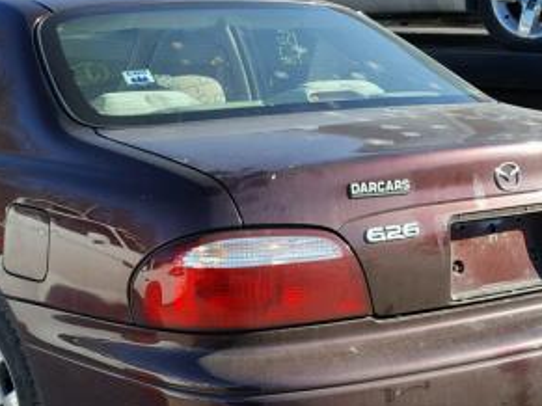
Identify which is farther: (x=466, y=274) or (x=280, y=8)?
(x=280, y=8)

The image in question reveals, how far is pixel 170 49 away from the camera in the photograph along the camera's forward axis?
378cm

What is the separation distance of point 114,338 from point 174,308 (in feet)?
0.70

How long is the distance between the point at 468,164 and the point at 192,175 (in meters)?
0.73

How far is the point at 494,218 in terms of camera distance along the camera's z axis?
3.07 meters

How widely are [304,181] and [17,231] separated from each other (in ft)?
2.94

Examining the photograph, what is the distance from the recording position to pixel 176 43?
150 inches

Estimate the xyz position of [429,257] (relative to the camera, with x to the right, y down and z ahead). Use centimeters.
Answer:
(40, 14, 294)

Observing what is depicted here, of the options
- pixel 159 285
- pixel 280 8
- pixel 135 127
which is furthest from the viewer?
pixel 280 8

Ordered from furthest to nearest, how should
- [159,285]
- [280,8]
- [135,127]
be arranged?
[280,8] → [135,127] → [159,285]

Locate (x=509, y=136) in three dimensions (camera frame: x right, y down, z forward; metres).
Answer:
(0.66, -0.18, 3.23)

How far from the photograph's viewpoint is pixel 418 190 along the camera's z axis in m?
2.93

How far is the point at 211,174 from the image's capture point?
9.34ft

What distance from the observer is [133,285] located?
9.34ft

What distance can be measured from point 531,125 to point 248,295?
1.14 meters

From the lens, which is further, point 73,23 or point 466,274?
point 73,23

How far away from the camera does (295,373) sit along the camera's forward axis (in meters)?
2.74

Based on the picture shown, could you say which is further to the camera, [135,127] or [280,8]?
[280,8]

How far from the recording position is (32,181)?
3219mm

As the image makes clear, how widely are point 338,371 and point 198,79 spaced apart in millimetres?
1278

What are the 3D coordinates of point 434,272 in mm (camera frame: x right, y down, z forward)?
(417, 178, 2953)

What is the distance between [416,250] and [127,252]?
73 cm

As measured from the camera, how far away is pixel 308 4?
4.36m
